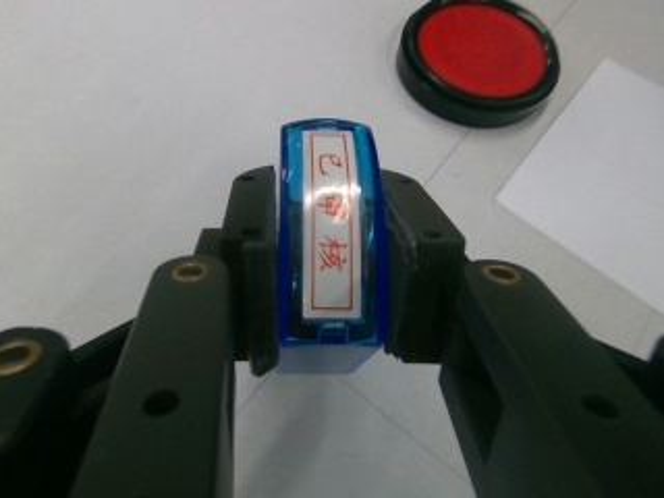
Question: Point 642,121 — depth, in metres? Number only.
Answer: 0.209

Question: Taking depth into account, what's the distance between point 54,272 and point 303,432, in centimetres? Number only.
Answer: 10.2

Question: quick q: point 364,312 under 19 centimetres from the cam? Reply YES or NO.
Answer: YES

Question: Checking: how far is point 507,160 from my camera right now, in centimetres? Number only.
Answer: 19.2

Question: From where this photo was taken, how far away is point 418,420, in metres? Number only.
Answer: 0.145

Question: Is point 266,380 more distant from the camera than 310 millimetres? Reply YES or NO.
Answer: NO

